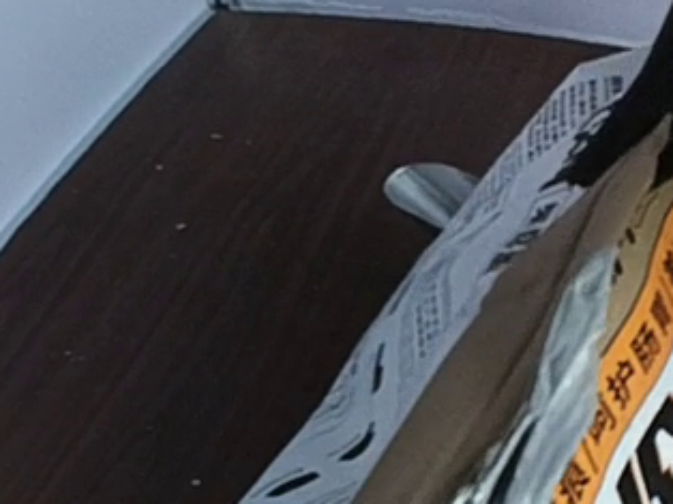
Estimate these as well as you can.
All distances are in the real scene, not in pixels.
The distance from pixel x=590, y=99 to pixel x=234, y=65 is 535 millimeters.
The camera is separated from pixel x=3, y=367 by 499 millimeters.
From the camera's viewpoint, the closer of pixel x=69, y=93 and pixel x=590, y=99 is pixel x=590, y=99.
